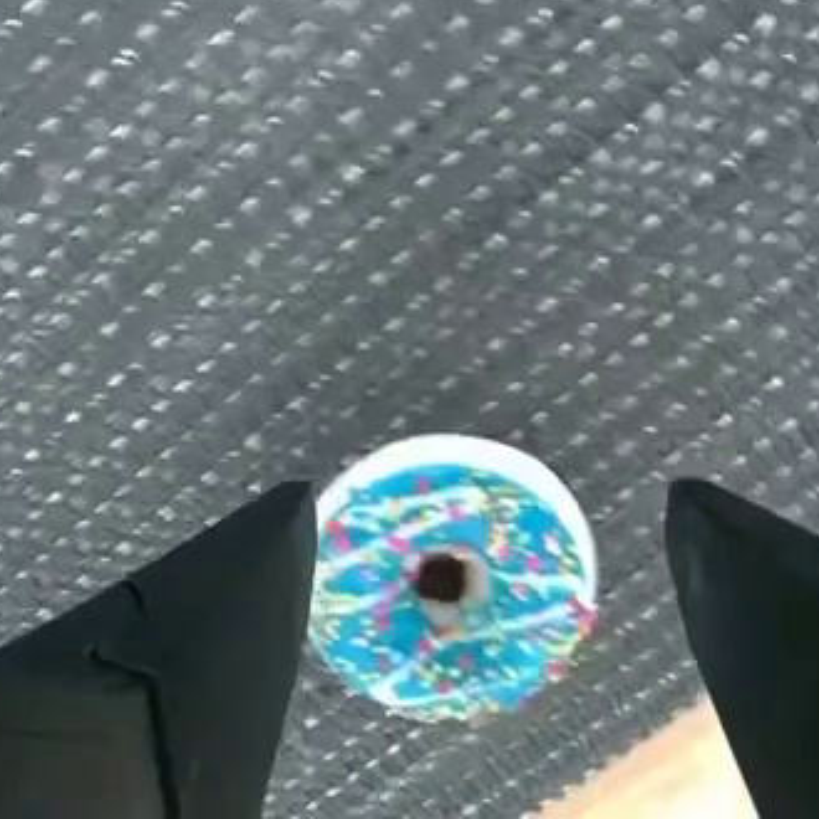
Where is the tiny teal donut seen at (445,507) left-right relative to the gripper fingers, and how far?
left 7 mm
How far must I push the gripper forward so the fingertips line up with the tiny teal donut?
roughly 12 mm
